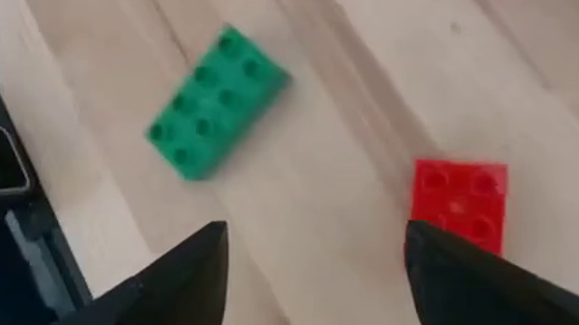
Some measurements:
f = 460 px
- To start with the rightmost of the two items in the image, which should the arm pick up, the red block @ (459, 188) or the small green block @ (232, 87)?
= the red block
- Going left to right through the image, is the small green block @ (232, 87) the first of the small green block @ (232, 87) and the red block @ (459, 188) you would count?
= yes
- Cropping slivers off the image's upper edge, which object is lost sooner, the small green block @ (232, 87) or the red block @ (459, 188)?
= the small green block
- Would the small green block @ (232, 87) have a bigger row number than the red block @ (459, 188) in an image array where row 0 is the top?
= no
